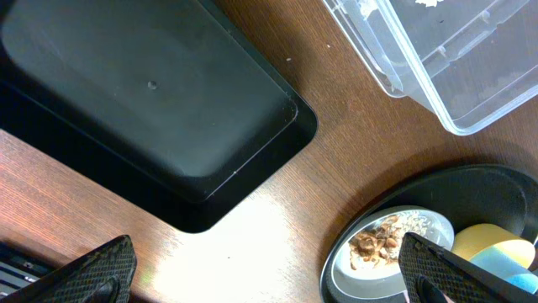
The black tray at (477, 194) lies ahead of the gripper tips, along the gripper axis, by 25.1 cm.
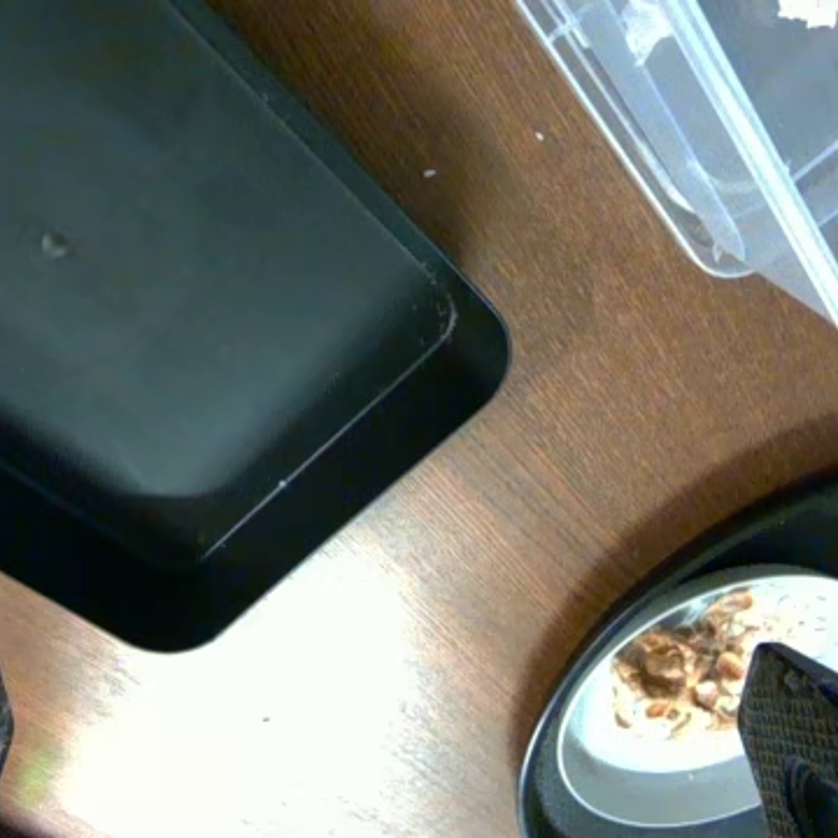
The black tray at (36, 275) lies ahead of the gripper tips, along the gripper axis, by 17.9 cm.
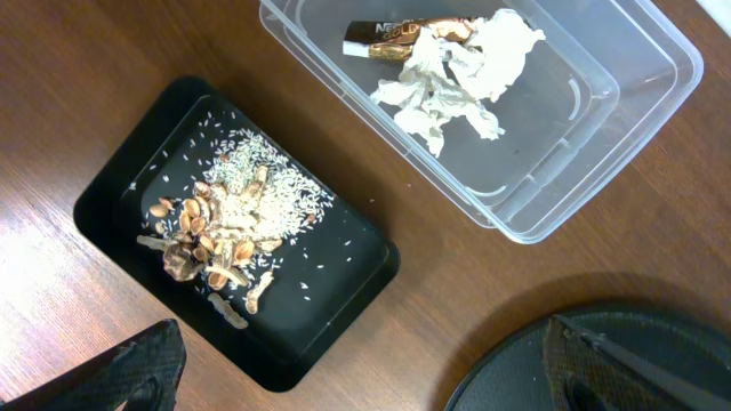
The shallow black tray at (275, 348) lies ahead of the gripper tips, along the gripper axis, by 20.9 cm.
